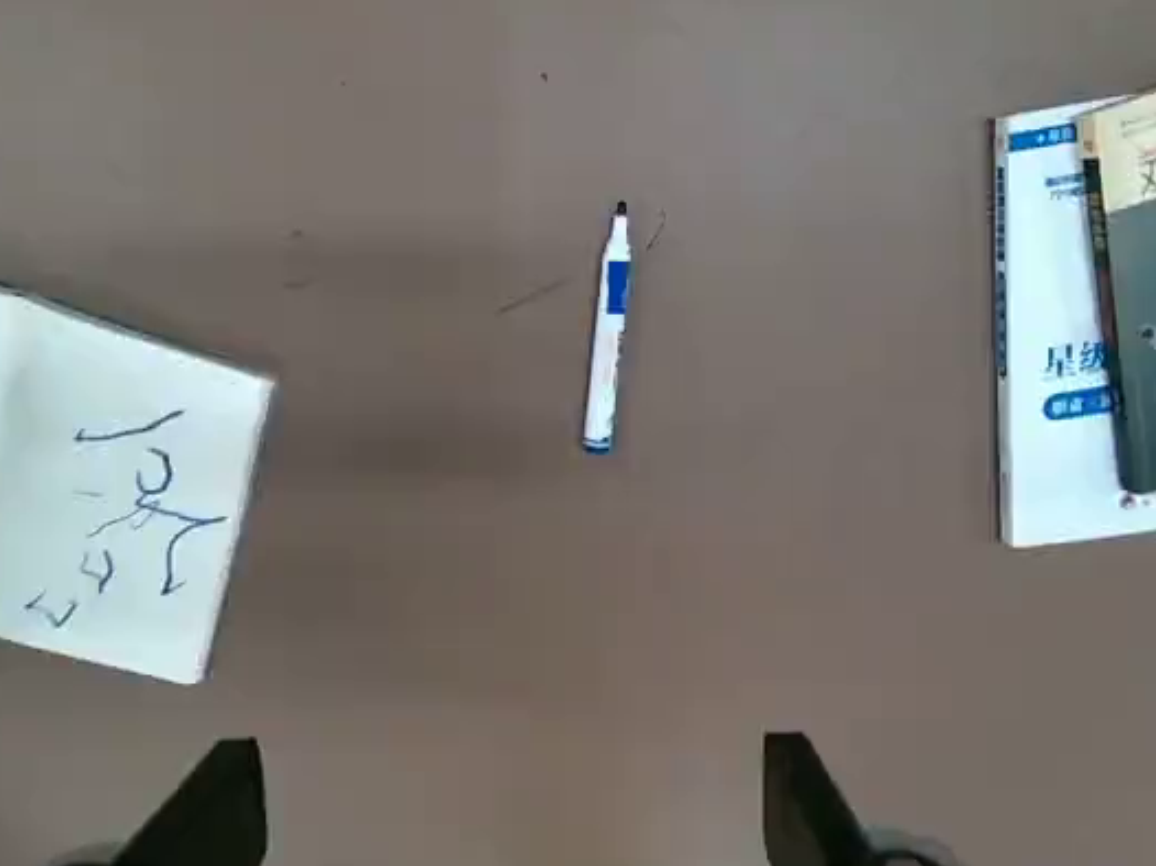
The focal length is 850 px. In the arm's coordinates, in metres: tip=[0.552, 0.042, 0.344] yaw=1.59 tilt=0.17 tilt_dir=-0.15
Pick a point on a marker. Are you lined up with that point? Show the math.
Marker: pixel (605, 339)
Spot straight below the gripper: (571, 368)
Gap right in the picture ≈ 0.019 m
Gap up in the picture ≈ 0.018 m
Picture right, in the arm's axes = (cos(yaw), sin(yaw)) = (cos(1.59), sin(1.59)) = (-0.019, 1.000)
Picture up, in the arm's axes = (-sin(yaw), cos(yaw)) = (-1.000, -0.019)
Move = gap right × picture right + gap up × picture up = 0.019 × (-0.019, 1.000) + 0.018 × (-1.000, -0.019) = (-0.018, 0.019) m
New position = tip + move = (0.552, 0.042) + (-0.018, 0.019) = (0.534, 0.061) m
Distance to move = √((-0.018)² + 0.019²) = 0.026 m
Lined up (within 0.02 m)? 0.026 ≥ 0.02, so no
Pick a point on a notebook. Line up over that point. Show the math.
Notebook: pixel (60, 493)
Spot straight below the gripper: (571, 368)
Gap right in the picture ≈ -0.301 m
Gap up in the picture ≈ -0.071 m
Picture right, in the arm's axes = (cos(yaw), sin(yaw)) = (cos(1.59), sin(1.59)) = (-0.019, 1.000)
Picture up, in the arm's axes = (-sin(yaw), cos(yaw)) = (-1.000, -0.019)
Move = gap right × picture right + gap up × picture up = -0.301 × (-0.019, 1.000) + (-0.071) × (-1.000, -0.019) = (0.077, -0.300) m
New position = tip + move = (0.552, 0.042) + (0.077, -0.300) = (0.629, -0.258) m
Distance to move = √(0.077² + (-0.300)²) = 0.310 m
Lined up to begin with (within 0.02 m)? 0.310 ≥ 0.02, so no
